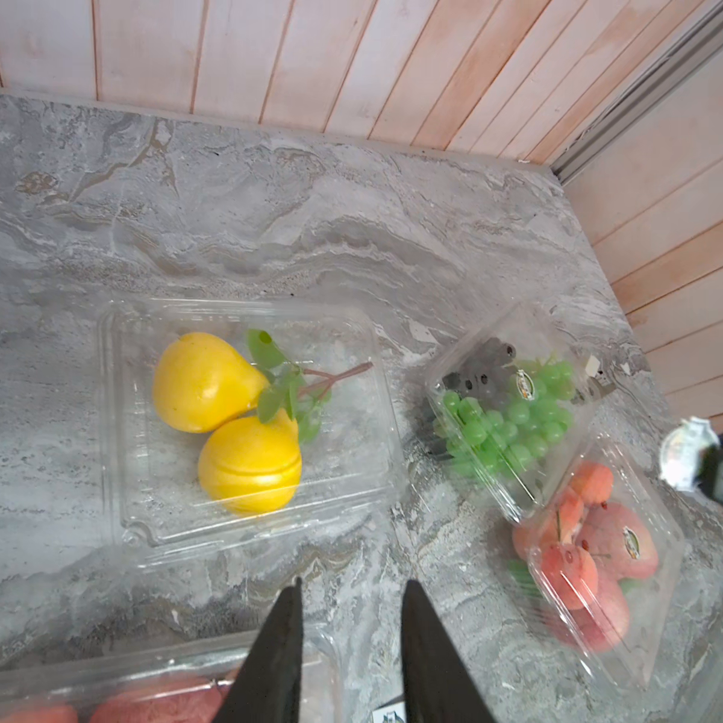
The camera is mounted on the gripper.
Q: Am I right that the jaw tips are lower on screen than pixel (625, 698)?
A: no
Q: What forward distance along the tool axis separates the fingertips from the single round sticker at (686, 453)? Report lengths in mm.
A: 53
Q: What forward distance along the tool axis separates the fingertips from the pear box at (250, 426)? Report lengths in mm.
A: 134
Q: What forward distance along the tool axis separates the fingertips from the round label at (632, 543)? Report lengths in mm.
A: 169
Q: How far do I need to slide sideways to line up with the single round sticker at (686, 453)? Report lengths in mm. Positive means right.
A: +119
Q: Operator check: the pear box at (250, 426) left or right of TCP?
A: left
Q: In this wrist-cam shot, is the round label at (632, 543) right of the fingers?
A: yes
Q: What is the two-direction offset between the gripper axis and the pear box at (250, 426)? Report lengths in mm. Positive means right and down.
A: [-58, +45]
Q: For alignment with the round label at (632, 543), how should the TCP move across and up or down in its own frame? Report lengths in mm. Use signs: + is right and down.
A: [+227, +176]
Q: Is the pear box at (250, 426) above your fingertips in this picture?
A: yes
